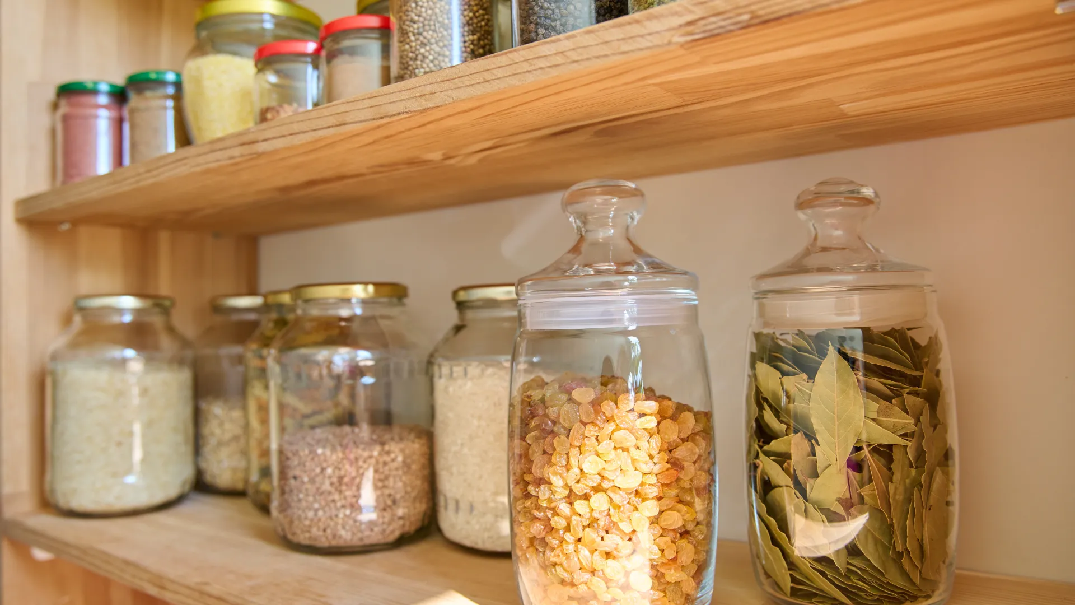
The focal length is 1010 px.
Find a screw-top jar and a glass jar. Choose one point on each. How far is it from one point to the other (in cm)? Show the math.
Screw-top jar: pixel (474, 418), depth ~ 67.2 cm
Glass jar: pixel (349, 421), depth ~ 71.3 cm
Gap across the image ~ 9.2 cm
Depth gap = 71.3 - 67.2 = 4.1 cm
Straight-line distance = sqrt(gap across the image**2 + depth gap**2) = sqrt(9.2**2 + 4.1**2) = 10.1 cm
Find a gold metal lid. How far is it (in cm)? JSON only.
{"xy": [349, 291], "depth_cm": 70.9}
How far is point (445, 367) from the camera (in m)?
0.694
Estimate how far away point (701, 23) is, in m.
0.463
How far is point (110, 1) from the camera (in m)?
0.927
